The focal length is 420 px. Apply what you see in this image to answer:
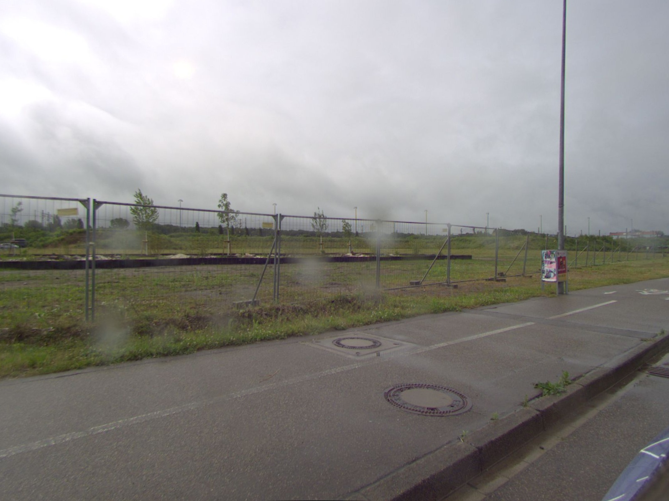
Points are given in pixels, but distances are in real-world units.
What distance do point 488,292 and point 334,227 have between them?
4.83m

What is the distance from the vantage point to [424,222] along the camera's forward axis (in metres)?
12.4

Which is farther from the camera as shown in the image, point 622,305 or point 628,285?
point 628,285

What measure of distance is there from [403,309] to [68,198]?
19.2ft

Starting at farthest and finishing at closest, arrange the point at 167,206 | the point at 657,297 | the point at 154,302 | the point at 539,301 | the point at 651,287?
the point at 651,287
the point at 657,297
the point at 539,301
the point at 154,302
the point at 167,206

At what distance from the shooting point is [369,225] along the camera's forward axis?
10728 mm

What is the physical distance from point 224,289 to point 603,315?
956cm

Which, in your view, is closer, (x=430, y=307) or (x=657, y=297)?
(x=430, y=307)

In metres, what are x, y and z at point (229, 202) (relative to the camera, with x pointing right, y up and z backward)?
(-9.35, 4.08, -36.50)

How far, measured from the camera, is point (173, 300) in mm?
9812

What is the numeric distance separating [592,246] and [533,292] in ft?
71.8

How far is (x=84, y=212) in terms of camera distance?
596cm

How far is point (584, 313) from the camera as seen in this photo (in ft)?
28.2

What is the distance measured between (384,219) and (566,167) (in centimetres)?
568

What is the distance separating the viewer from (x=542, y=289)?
485 inches

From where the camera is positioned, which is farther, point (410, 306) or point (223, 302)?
point (223, 302)

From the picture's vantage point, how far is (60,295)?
1084 centimetres

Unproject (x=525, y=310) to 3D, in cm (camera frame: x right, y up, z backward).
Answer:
(395, -120, -876)

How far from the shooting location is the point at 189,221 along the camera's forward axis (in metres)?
6.88

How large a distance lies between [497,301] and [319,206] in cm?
3933

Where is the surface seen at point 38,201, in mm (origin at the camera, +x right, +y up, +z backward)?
(-4092, 661, -5597)

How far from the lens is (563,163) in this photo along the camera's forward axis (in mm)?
12021

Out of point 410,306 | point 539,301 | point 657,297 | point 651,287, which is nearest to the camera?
point 410,306
